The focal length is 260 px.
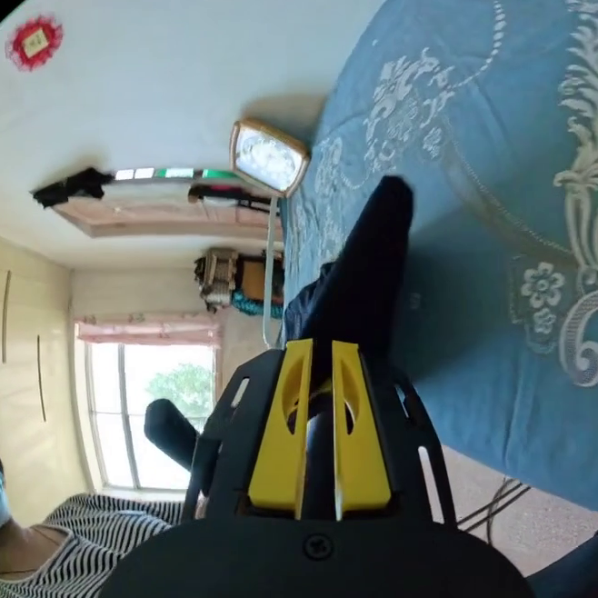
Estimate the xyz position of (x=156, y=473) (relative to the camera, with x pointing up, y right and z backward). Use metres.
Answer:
(-4.266, -3.866, -5.081)

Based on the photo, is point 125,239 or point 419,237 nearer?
point 419,237

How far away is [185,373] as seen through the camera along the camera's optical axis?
5547 millimetres

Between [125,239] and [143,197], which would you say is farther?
[125,239]

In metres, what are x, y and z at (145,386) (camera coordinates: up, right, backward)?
(-1.909, -3.714, -5.302)

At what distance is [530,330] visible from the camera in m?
0.270

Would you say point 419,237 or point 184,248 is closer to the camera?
point 419,237

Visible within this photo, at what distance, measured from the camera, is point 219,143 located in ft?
6.351

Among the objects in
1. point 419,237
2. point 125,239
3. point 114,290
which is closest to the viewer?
point 419,237

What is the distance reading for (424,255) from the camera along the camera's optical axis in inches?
21.21

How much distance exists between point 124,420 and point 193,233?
4810 mm

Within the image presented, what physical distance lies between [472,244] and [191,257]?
5223 millimetres

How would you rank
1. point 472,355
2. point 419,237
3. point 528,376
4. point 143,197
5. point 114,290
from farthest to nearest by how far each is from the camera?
1. point 114,290
2. point 143,197
3. point 419,237
4. point 472,355
5. point 528,376

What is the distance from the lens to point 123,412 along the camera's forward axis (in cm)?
506.8

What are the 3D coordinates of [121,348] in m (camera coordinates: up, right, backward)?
(-0.968, -4.246, -5.241)

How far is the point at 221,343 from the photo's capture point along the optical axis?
223.84 inches

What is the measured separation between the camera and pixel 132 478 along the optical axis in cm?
486.8

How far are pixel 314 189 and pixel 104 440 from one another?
288.48 inches

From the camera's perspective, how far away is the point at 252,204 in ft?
8.624

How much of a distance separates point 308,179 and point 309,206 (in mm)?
250

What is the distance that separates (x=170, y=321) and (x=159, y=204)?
10.345ft

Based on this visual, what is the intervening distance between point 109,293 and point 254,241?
3719 millimetres

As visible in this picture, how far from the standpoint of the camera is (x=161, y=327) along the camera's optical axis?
208.60 inches
